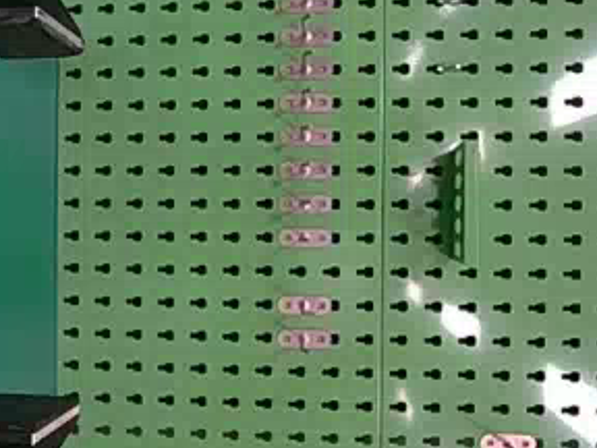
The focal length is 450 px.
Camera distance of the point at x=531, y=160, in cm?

64.7 cm.

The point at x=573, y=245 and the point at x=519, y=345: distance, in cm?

16.5 cm.

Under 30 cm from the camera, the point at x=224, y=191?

No.

